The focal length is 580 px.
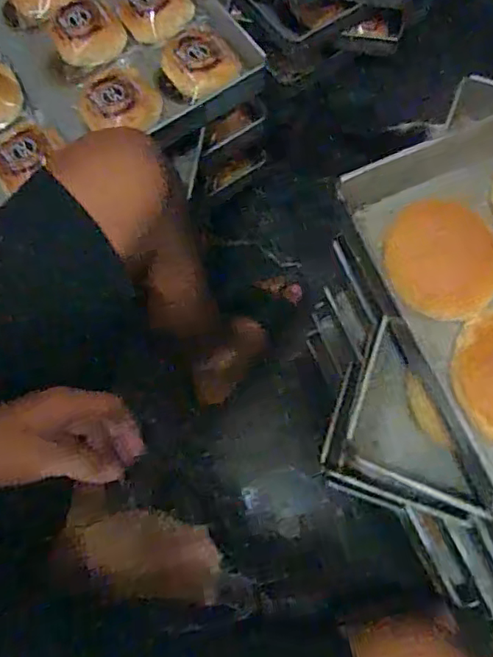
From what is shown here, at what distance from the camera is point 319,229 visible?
0.98 m

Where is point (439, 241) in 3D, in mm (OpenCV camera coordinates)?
(166, -78, 480)

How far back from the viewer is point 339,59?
1.08 metres

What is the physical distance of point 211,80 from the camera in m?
0.73

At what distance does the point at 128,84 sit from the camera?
725 millimetres

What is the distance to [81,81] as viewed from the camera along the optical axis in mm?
771

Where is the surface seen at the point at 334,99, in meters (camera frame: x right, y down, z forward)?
(0.182, -0.470, 1.109)

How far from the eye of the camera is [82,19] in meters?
0.74

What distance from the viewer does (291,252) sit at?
100.5 centimetres

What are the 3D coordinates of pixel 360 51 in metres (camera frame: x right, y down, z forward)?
(0.225, -0.545, 1.051)

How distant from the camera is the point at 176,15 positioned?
759 mm

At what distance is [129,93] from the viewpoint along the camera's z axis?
722 mm
